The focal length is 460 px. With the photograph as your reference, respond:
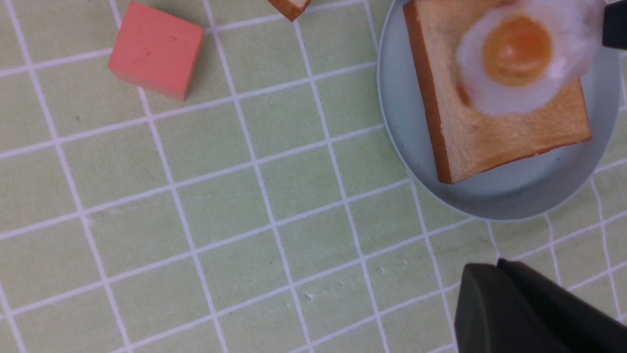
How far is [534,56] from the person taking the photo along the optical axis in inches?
10.85

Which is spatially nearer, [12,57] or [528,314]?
[528,314]

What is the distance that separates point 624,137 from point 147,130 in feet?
1.132

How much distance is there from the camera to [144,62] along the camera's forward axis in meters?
0.222

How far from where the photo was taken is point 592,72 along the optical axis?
33.1 centimetres

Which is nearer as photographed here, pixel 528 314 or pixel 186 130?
pixel 528 314

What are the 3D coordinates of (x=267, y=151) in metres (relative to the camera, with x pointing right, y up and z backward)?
(-0.027, 0.015, -0.274)

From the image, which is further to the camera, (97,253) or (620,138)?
(620,138)

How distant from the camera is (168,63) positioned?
0.225m

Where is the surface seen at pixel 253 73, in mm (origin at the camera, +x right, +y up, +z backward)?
(-35, 61, -271)

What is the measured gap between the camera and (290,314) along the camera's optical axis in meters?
0.279

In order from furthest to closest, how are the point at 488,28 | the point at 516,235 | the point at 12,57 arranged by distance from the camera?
the point at 516,235
the point at 488,28
the point at 12,57

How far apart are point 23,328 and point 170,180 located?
0.107m

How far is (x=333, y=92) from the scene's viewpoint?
0.935ft

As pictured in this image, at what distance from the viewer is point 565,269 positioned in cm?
33.8

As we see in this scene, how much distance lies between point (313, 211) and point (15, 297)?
165 mm

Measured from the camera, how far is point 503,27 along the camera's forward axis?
0.279 metres

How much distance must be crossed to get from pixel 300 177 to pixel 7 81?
16.2 cm

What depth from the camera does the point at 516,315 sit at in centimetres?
9.2

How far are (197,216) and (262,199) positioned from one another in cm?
3.9

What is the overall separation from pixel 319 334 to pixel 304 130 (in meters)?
0.127

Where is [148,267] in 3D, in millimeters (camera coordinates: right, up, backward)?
(-92, -51, -256)

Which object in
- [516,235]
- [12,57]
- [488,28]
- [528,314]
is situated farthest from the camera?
[516,235]
